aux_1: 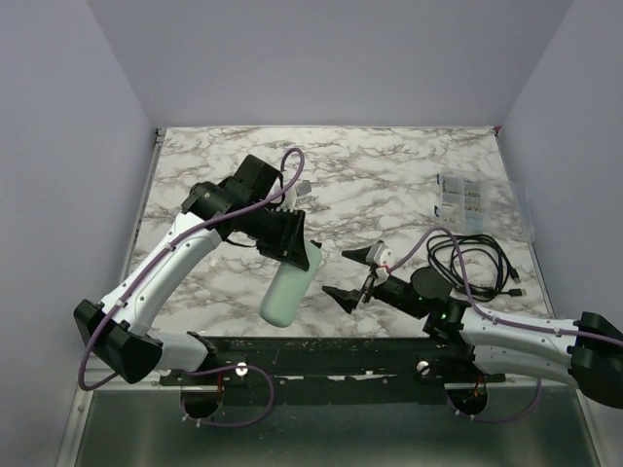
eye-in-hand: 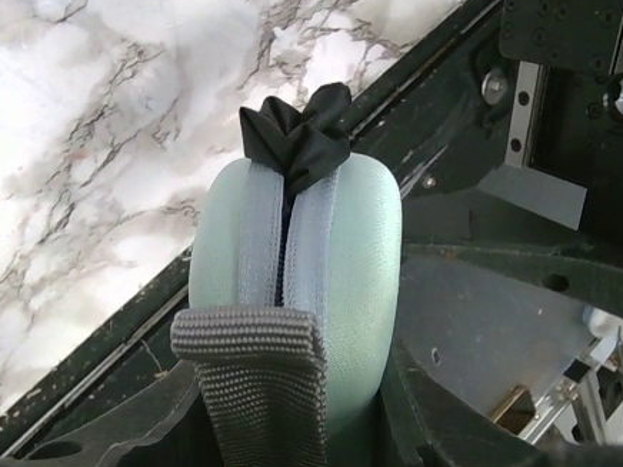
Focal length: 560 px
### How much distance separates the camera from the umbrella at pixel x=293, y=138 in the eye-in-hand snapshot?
About 11.3 cm

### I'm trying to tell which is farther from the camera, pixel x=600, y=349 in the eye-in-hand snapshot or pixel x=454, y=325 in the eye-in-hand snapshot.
Pixel x=600, y=349 in the eye-in-hand snapshot

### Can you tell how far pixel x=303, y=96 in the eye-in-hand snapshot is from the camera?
About 39.0 cm

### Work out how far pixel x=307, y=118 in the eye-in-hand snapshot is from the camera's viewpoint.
About 12.0 cm

